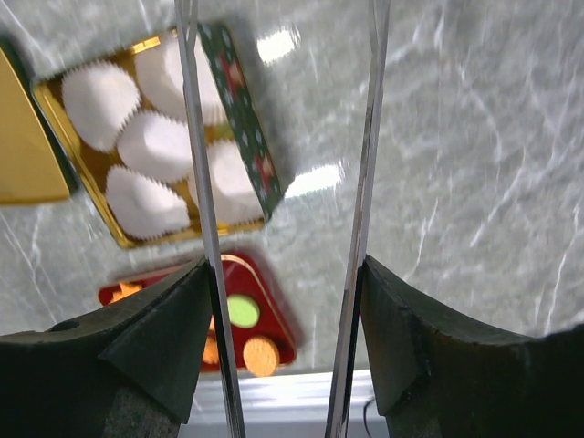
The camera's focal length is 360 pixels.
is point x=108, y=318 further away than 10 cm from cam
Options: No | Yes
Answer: No
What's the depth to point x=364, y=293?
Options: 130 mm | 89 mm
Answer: 130 mm
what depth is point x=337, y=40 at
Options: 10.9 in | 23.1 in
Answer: 10.9 in
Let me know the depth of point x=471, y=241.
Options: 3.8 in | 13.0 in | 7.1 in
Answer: 13.0 in
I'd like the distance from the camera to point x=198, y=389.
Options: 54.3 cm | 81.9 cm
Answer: 54.3 cm
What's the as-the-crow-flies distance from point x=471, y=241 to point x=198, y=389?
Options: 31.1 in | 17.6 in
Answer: 17.6 in
